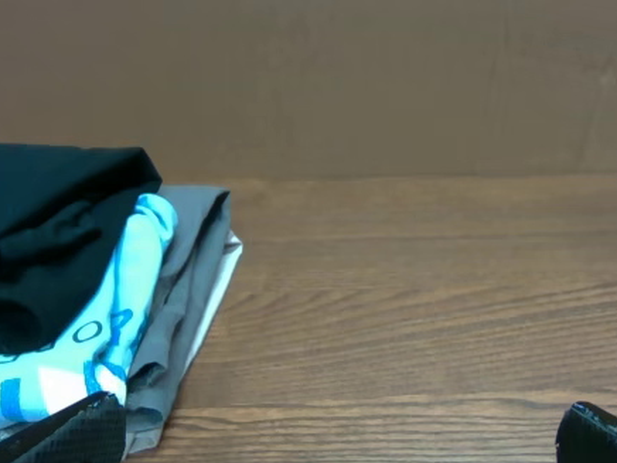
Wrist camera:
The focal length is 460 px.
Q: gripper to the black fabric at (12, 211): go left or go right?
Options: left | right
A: left
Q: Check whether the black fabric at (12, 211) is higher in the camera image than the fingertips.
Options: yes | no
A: yes
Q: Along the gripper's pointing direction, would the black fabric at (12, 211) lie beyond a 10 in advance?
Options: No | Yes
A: No
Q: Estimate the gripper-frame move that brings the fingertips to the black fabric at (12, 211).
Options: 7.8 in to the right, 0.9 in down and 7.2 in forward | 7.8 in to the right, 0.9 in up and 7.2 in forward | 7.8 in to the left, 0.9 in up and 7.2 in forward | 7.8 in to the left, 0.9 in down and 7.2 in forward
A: 7.8 in to the left, 0.9 in down and 7.2 in forward
